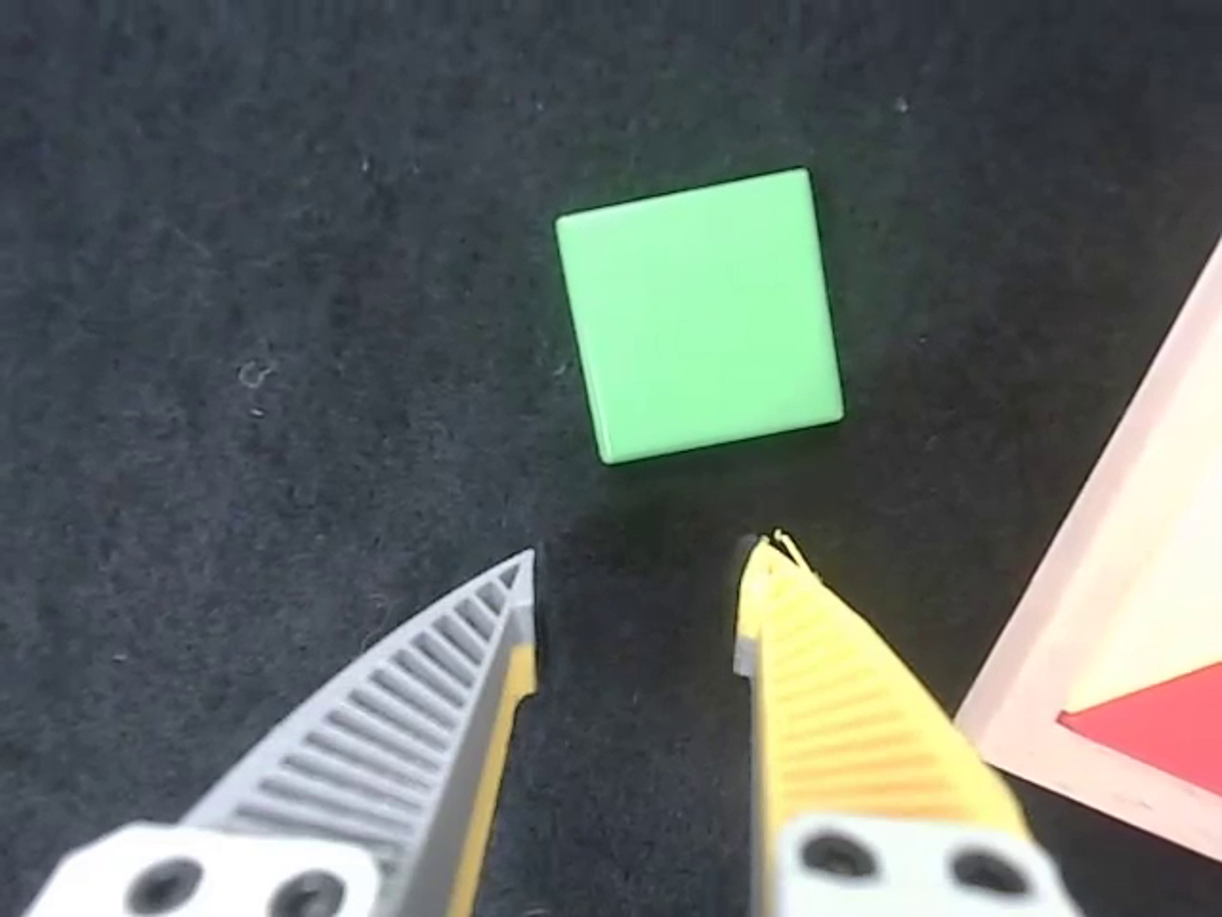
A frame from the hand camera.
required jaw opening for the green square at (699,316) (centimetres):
3.5
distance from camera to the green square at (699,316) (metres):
0.120
